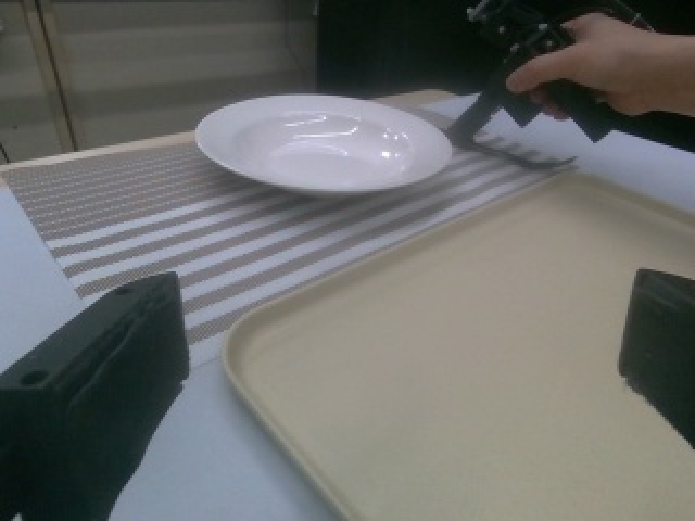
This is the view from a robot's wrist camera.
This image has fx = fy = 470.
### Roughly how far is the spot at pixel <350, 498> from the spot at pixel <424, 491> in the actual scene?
2.9 cm.

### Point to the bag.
I'd need a view that shows the bag, and this one doesn't.

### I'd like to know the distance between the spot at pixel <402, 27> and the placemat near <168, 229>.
125.8 cm.

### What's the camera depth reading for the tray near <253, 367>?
22.6 cm.

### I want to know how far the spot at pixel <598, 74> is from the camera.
36.8 cm.

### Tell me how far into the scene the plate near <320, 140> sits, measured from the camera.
45.6 cm.

